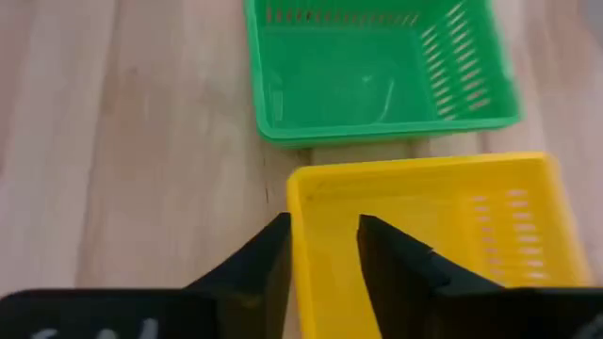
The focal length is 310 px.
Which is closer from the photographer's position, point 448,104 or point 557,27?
point 448,104

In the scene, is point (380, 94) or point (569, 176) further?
point (569, 176)

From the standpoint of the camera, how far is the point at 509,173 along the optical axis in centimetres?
18.6

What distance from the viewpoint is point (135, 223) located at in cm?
18.7

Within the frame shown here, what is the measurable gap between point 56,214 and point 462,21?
28.9 cm

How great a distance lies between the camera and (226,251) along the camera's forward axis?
7.64 inches

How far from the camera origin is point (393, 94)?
0.782ft

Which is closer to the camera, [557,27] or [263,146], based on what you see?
[263,146]

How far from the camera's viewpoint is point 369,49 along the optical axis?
243mm

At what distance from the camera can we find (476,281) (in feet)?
0.202

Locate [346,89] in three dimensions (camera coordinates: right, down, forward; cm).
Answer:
(3.5, -6.2, 23.2)

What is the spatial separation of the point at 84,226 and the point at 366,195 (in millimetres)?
177

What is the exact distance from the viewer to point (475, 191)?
0.214 metres

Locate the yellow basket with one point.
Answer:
(424, 236)

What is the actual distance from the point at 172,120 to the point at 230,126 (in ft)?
0.125

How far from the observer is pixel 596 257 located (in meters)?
0.247

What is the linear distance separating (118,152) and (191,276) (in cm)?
9.2

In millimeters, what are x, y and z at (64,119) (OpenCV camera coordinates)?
(-150, -33, 193)
